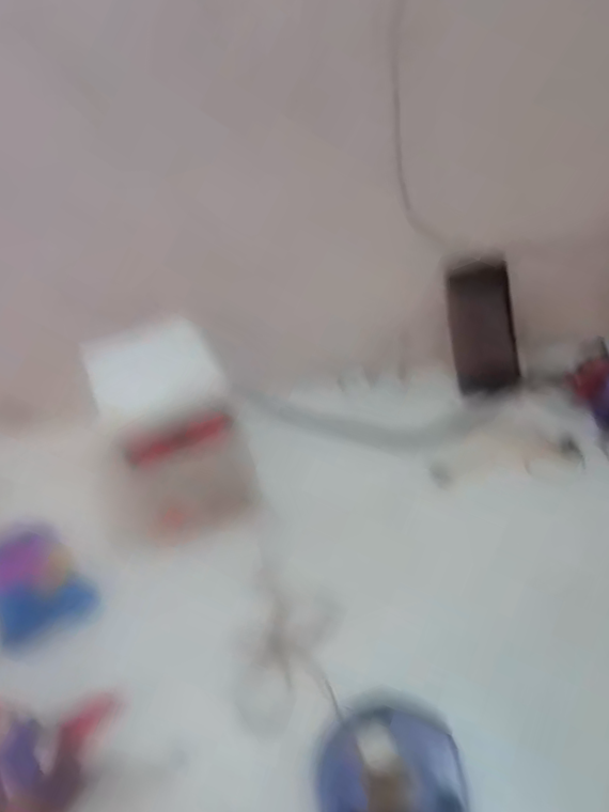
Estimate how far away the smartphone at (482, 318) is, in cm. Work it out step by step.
Edges: (472, 260), (489, 394)
Actual span parallel to the image plane: about 16.1 cm
Span in pixels = sqrt((489 - 472)^2 + (394 - 260)^2) = 135 px
Focal length: about 670 px
Depth = focal length * actual span / span in pixels = 670 * 16.1 / 135 = 79.9 cm
